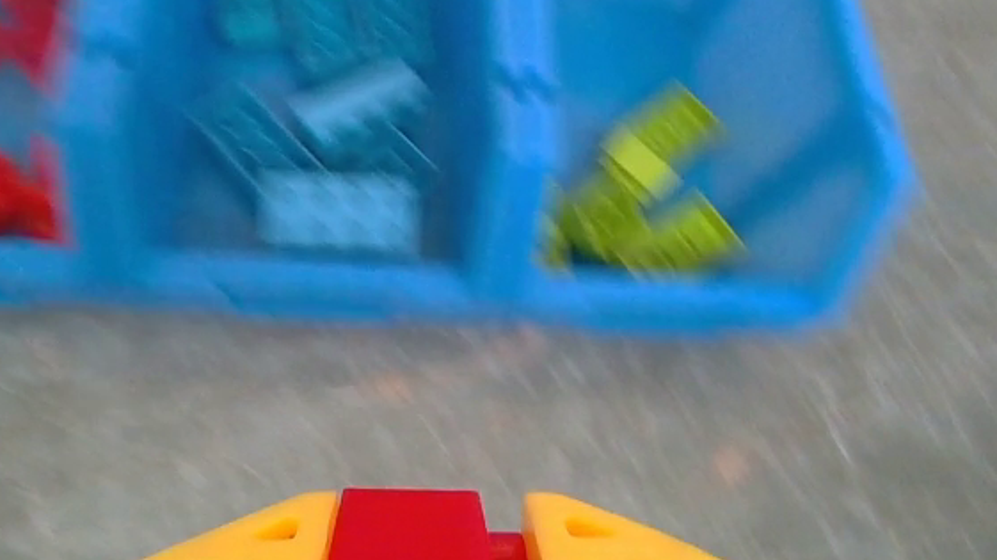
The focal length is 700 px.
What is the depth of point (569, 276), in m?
0.29
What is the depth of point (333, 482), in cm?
30.4
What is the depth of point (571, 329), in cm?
34.6
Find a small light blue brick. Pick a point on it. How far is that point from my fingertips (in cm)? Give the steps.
Where the fingertips would meet: pixel (428, 532), depth: about 9.4 cm
Small light blue brick: pixel (354, 214), depth: about 30.4 cm
Ahead = object depth - fingertip depth = 30.4 - 9.4 = 21.0 cm
Right of the fingertips: about -2.9 cm
Down from the fingertips: about -6.1 cm
Total distance = sqrt(ahead^2 + right^2 + down^2) = sqrt(21.0^2 + (-2.9)^2 + (-6.1)^2) = 22.1 cm
